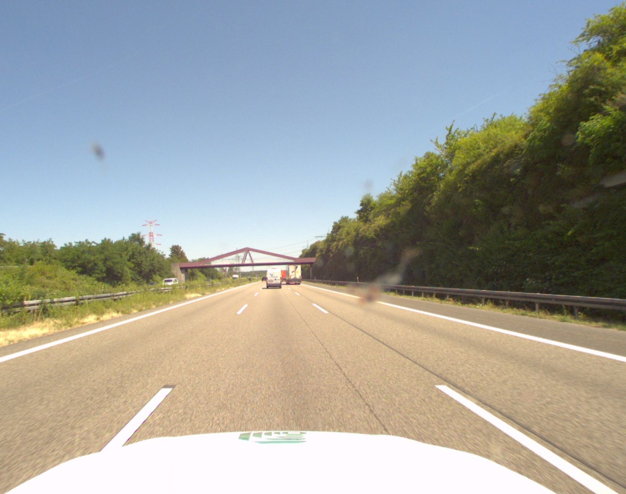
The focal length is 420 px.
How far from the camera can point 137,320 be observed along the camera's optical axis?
14.5m

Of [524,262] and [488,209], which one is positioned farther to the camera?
[488,209]

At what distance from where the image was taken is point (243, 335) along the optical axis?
416 inches

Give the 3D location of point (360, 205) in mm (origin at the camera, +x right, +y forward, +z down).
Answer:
(6723, 65715, -6102)

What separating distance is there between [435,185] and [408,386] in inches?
1370

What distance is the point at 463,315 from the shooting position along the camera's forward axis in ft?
51.7

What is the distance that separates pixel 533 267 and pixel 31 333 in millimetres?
20391

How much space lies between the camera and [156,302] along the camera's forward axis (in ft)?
74.5

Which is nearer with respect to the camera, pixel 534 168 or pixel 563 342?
pixel 563 342

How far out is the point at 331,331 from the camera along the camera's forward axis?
1142cm

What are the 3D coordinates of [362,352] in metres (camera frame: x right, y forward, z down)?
(0.92, 8.30, 2.07)

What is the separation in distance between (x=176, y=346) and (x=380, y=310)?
11.1 meters

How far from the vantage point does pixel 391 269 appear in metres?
41.1

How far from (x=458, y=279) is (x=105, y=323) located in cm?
2226

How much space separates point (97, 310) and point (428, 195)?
3020 centimetres

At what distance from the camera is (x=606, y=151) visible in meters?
17.7

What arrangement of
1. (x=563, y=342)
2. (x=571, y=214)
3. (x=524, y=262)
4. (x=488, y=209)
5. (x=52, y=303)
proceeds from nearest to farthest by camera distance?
(x=563, y=342) < (x=52, y=303) < (x=571, y=214) < (x=524, y=262) < (x=488, y=209)

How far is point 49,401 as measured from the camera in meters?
4.69

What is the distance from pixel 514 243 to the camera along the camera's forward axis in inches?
891

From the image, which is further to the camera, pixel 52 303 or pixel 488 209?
pixel 488 209

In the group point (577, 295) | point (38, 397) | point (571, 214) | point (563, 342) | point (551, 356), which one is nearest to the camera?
point (38, 397)

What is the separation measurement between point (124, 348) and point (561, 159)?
20798 millimetres

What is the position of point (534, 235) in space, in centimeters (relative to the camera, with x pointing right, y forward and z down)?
(1042, 2141, -44)
